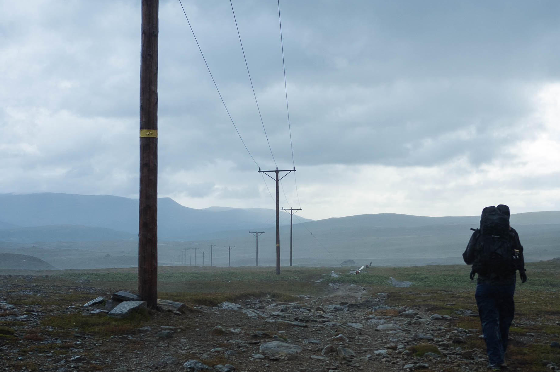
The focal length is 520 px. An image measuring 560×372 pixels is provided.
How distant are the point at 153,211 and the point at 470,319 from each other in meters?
10.5

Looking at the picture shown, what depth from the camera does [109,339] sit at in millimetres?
12260

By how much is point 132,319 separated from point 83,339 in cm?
184

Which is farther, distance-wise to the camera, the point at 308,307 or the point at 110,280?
the point at 110,280

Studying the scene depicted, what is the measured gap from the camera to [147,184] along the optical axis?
579 inches

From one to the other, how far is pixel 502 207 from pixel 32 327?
1122 cm

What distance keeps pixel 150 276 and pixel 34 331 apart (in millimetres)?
3196

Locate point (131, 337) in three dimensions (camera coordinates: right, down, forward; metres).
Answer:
(-3.47, 3.64, 12.60)

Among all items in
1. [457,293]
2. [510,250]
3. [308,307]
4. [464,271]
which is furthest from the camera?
[464,271]

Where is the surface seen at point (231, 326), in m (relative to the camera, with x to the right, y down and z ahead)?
(-1.33, 4.01, 14.68)

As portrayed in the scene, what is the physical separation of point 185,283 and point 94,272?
104 ft

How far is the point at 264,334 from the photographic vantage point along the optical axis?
44.8 feet

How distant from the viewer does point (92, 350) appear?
37.4 ft

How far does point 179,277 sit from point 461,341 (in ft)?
158

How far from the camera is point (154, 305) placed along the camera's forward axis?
592 inches

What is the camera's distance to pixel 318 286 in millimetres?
40945

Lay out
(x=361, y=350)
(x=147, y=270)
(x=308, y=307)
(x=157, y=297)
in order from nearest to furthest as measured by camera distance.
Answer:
(x=361, y=350)
(x=147, y=270)
(x=157, y=297)
(x=308, y=307)

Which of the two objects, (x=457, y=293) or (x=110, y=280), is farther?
(x=110, y=280)

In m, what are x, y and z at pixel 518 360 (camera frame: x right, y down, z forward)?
(4.85, 3.56, 9.79)

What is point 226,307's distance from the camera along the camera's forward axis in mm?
19124

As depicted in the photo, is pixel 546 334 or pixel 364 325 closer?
pixel 546 334

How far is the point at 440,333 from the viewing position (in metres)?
13.6

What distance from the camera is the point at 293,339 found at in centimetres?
1357
